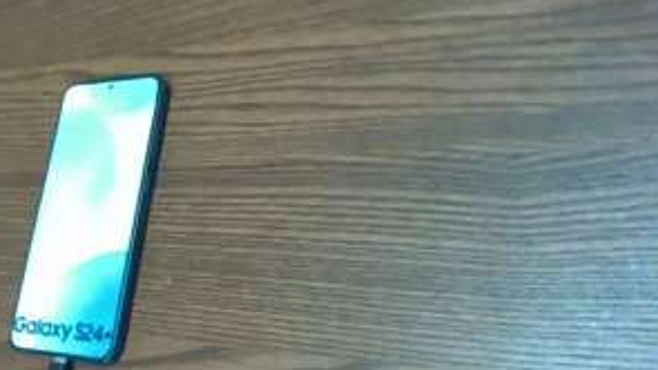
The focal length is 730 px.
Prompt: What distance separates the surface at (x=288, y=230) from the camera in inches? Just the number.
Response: 13.5

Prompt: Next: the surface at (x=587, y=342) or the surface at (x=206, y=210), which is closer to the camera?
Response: surface at (x=587, y=342)

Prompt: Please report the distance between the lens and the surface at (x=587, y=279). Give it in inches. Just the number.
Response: 11.3

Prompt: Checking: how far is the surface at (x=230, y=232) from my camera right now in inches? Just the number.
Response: 14.0

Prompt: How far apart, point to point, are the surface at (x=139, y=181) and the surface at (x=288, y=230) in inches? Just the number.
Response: 3.6

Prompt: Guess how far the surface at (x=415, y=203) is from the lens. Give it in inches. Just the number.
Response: 12.7

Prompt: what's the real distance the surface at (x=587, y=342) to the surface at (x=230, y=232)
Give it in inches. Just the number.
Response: 6.5

